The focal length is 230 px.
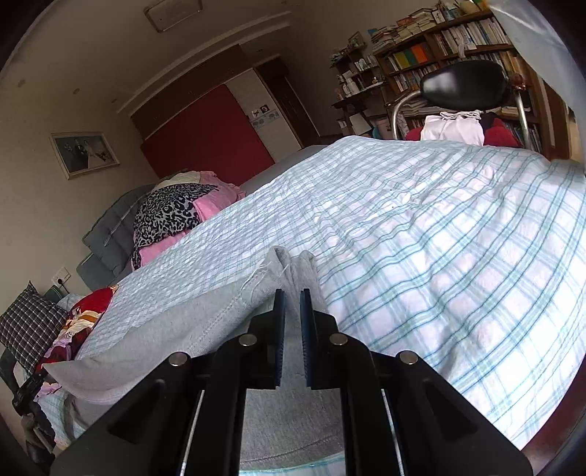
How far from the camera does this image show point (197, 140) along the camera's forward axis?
3.25 m

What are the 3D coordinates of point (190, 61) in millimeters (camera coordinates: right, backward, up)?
(-1739, -2720, 3128)

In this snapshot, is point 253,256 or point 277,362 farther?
point 253,256

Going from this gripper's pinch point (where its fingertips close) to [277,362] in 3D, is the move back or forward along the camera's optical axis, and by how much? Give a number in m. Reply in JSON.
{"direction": "back", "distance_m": 0.057}

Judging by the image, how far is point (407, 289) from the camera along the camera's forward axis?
17.3cm

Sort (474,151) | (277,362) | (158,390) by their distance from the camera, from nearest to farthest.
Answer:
(158,390), (277,362), (474,151)

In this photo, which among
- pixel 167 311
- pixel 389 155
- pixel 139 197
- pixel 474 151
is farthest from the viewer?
pixel 139 197

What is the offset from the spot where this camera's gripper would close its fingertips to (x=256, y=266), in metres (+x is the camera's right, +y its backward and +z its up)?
(-0.062, -0.279, -0.012)

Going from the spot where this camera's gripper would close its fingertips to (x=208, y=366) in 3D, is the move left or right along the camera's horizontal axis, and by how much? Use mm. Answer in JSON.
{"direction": "left", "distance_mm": 30}

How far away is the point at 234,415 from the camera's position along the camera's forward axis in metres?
0.04

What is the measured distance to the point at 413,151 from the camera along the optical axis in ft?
1.37

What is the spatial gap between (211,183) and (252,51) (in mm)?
3696

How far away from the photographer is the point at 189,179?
6.909 feet

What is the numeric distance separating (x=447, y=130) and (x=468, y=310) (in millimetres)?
671

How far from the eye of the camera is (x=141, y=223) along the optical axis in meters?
1.50

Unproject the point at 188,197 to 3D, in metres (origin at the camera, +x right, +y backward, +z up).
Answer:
(-0.589, -1.199, 0.249)

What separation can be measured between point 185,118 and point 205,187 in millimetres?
2520

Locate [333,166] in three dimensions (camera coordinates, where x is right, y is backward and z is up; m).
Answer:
(0.131, -0.642, 0.219)

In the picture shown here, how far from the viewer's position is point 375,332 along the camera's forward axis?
16.2 cm

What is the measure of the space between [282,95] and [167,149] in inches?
139.29

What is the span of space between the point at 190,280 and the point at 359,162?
0.53 meters

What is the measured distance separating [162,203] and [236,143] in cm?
244.7

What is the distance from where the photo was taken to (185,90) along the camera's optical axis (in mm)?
3031

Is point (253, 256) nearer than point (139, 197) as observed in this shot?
Yes

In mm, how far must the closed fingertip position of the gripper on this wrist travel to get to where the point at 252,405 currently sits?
111

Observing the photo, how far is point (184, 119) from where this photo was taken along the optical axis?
309.9 cm

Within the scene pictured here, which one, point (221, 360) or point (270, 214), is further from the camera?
point (270, 214)
